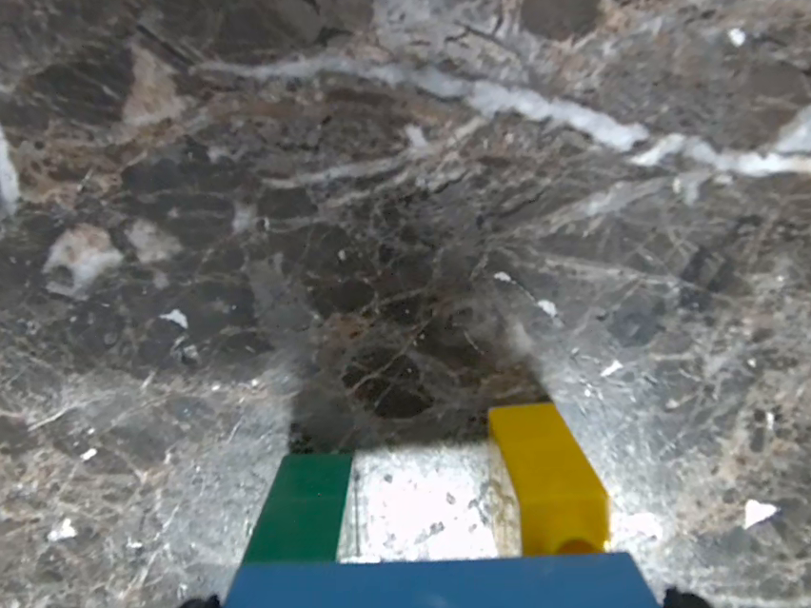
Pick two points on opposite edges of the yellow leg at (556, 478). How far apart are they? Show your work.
Physical size ≈ 1.6 cm
Opposite edges: (514, 490), (593, 468)
Size in the image = √((593 - 514)² + (490 - 468)²) = 82 px
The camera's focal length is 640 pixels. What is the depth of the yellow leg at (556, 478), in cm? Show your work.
Distance from the camera = focal length × physical size / size in the image = 640 × 1.6 / 82 = 12.5 cm
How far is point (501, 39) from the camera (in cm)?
13.3
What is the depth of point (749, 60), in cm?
13.6
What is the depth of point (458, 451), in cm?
14.7
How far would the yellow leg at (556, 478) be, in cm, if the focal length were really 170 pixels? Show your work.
Distance from the camera = focal length × physical size / size in the image = 170 × 1.6 / 82 = 3.3 cm
